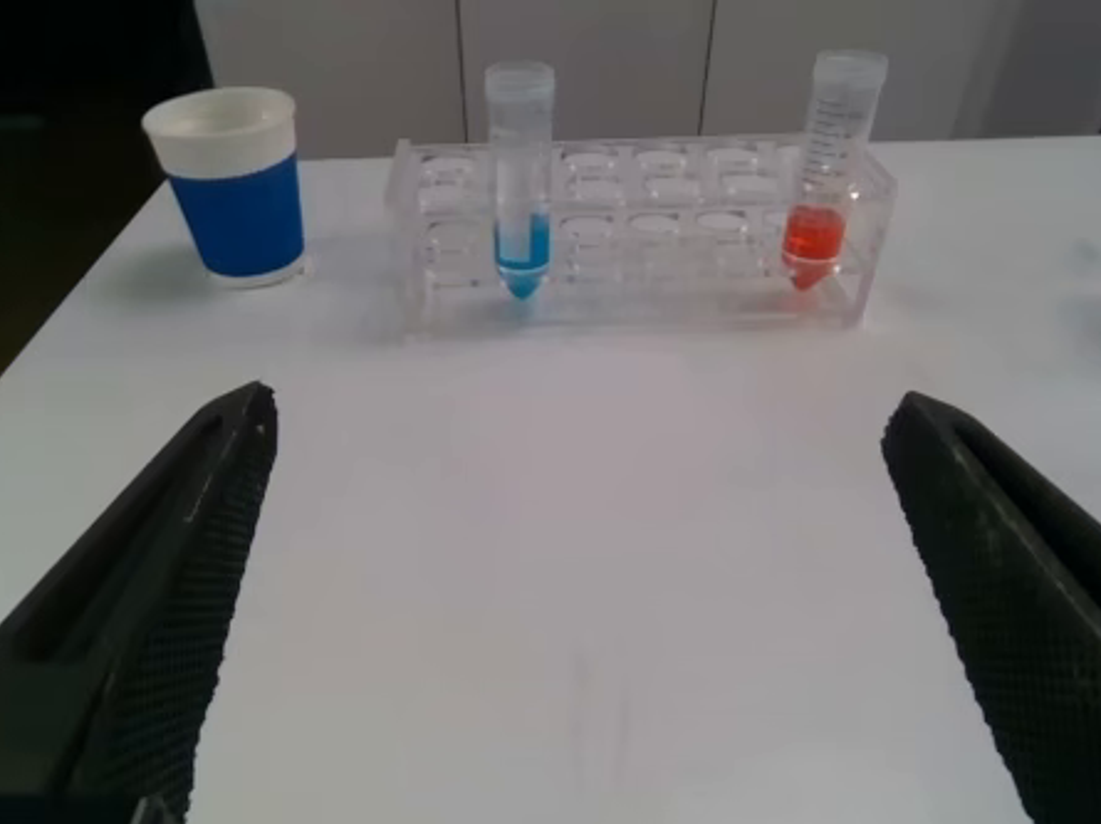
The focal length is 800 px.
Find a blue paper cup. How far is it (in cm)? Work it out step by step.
Location: (231, 214)
Endpoints: (216, 91), (230, 286)
Size in pixels = √((230 − 216)² + (286 − 91)²) = 196 px
Physical size ≈ 10.8 cm
Distance from the camera = focal length × physical size / size in pixels = 800 × 10.8 / 196 = 44.1 cm
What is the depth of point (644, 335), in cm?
40.9
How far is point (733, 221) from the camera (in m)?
0.397
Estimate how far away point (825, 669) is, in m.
0.259
